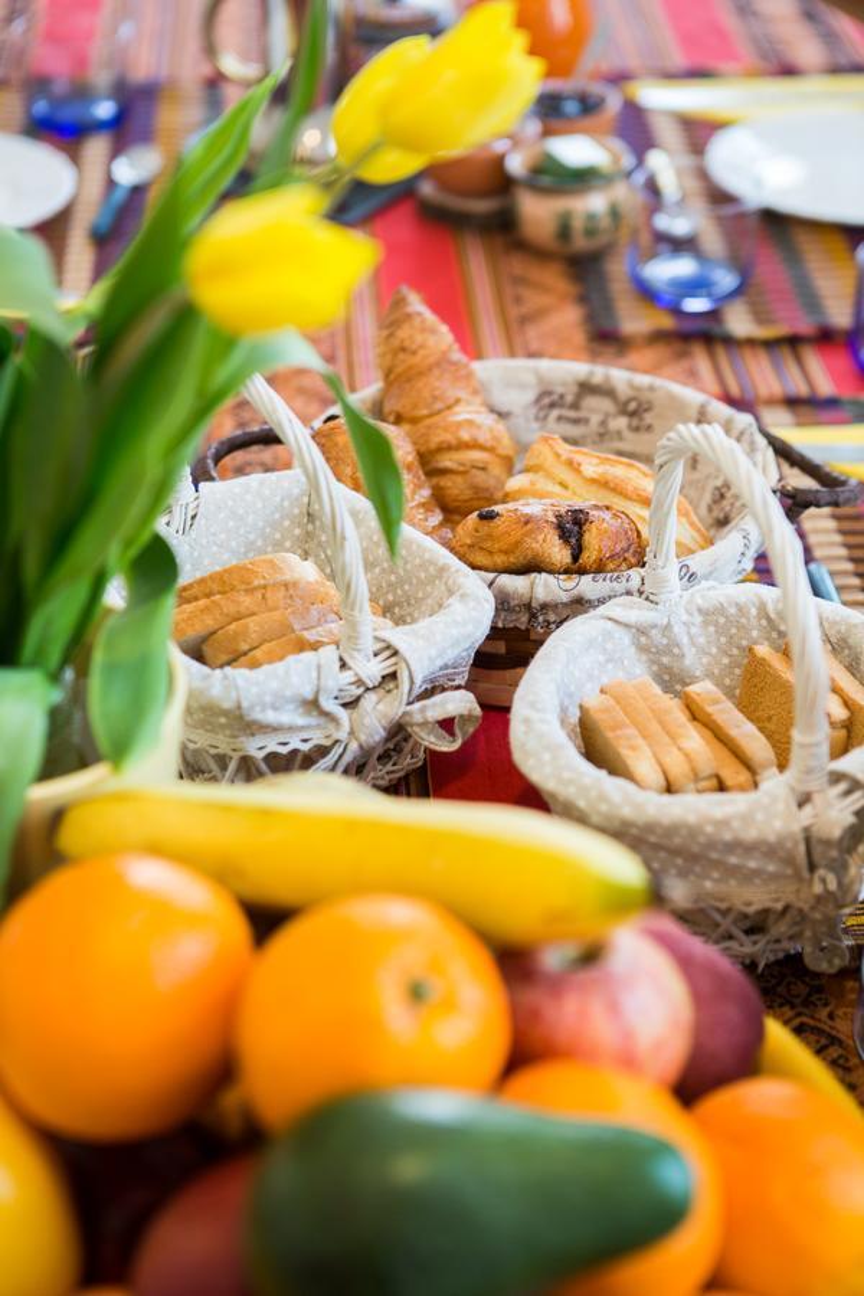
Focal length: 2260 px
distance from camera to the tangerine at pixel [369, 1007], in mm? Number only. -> 634
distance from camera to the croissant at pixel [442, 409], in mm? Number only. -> 1186
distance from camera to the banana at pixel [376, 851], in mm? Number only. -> 699
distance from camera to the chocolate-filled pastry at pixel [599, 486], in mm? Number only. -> 1121
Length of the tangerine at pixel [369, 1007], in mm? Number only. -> 77
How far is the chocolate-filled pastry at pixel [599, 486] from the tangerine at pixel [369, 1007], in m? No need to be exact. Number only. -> 0.53
